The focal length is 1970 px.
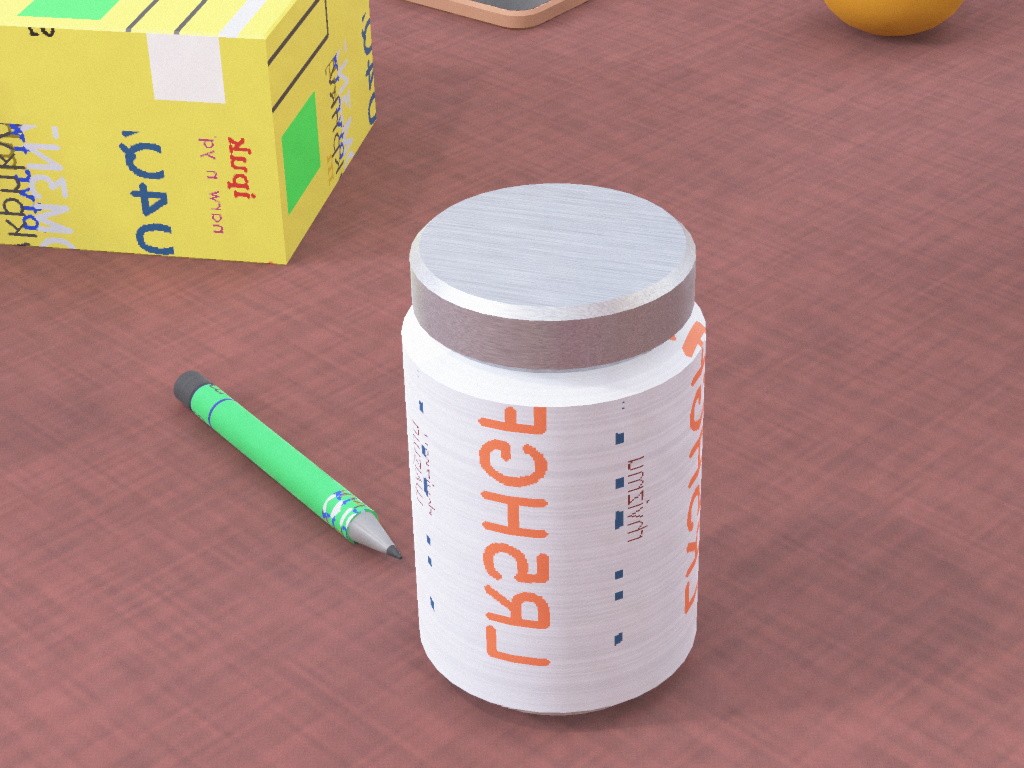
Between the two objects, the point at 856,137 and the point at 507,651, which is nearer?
the point at 507,651

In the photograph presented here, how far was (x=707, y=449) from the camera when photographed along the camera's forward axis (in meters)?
0.526

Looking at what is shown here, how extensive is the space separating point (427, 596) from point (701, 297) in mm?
194

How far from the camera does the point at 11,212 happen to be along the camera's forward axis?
2.065 feet

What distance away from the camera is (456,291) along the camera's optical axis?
0.387 metres

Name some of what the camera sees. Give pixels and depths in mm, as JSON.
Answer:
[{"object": "pen", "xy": [284, 463], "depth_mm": 509}]

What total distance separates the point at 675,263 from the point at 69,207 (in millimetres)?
290

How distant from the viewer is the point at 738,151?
685mm

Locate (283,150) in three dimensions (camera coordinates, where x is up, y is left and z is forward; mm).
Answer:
(72, 70, 607)

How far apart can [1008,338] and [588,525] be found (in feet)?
0.711

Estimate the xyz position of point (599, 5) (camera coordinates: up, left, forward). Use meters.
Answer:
(0.155, -0.036, 0.809)

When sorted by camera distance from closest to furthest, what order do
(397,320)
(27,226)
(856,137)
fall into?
(397,320) < (27,226) < (856,137)

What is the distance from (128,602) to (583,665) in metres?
0.120

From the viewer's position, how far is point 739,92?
72.9 centimetres

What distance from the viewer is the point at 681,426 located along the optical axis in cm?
40.5

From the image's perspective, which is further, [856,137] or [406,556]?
[856,137]

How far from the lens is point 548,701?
0.426 m

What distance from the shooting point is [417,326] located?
409 millimetres
